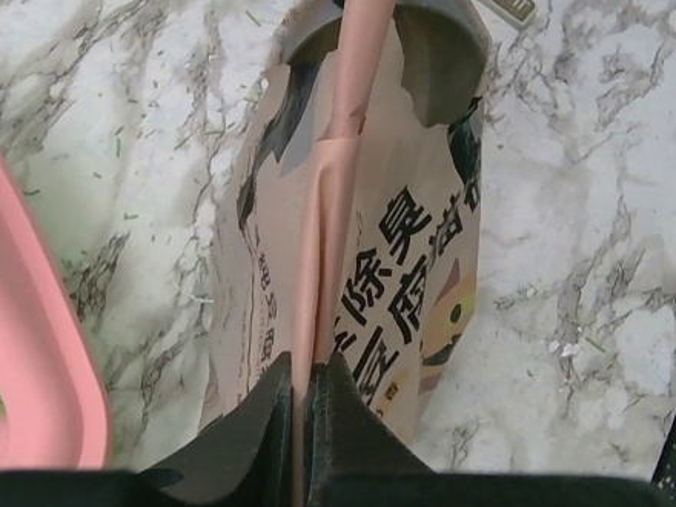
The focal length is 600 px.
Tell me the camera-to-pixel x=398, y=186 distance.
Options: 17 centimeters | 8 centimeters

17 centimeters

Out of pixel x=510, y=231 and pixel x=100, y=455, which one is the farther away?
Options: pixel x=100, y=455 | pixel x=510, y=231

pixel x=510, y=231

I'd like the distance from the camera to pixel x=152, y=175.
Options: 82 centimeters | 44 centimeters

44 centimeters

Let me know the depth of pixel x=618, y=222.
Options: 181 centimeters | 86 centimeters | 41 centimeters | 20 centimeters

41 centimeters

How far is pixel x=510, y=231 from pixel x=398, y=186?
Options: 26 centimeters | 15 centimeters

26 centimeters

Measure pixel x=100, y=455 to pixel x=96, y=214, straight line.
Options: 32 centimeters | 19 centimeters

19 centimeters

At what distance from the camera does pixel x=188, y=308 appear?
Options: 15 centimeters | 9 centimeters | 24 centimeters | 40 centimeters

40 centimeters

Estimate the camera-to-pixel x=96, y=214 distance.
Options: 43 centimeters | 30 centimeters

43 centimeters

